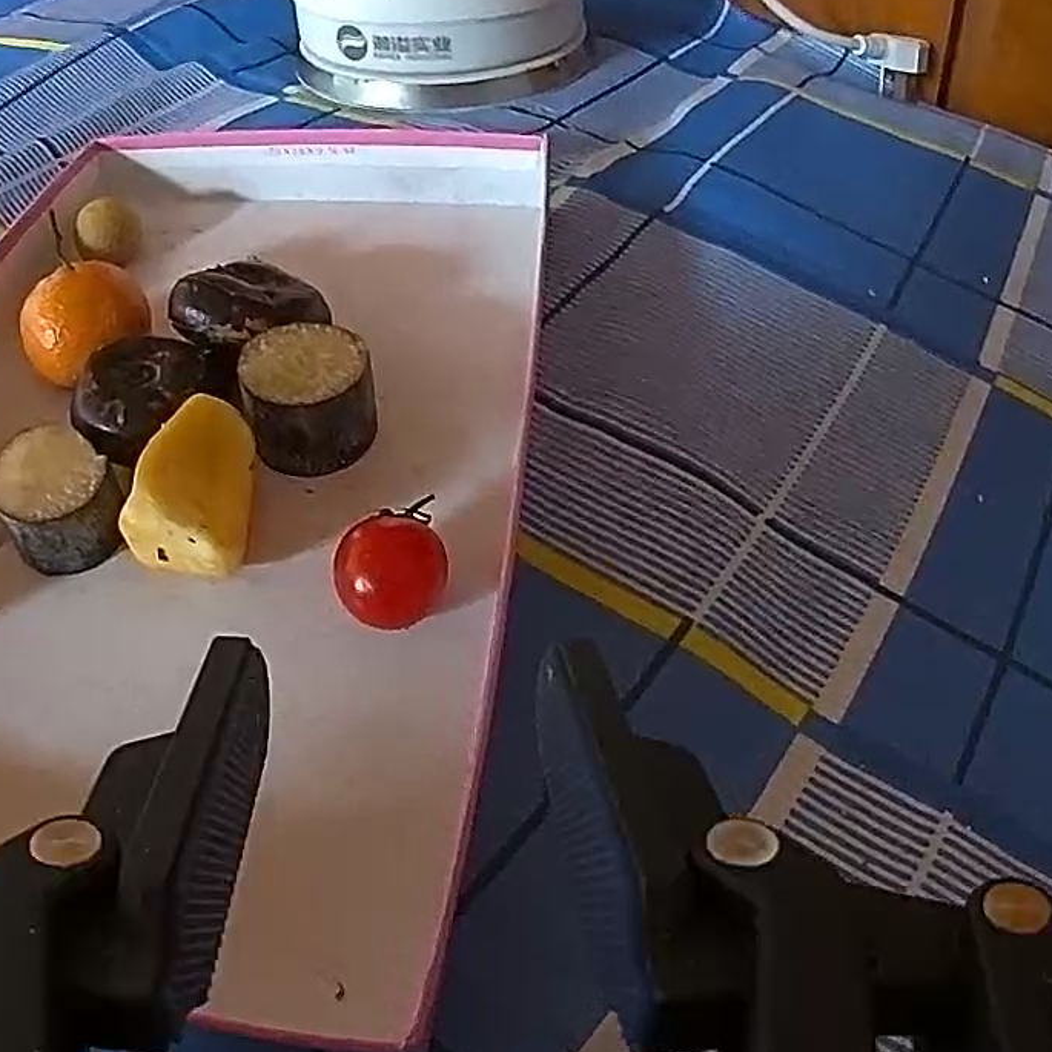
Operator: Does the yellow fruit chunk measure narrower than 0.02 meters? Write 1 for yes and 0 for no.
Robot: 0
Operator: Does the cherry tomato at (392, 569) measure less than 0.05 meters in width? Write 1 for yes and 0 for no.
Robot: 1
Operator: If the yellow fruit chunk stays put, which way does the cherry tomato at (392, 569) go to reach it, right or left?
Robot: Left.
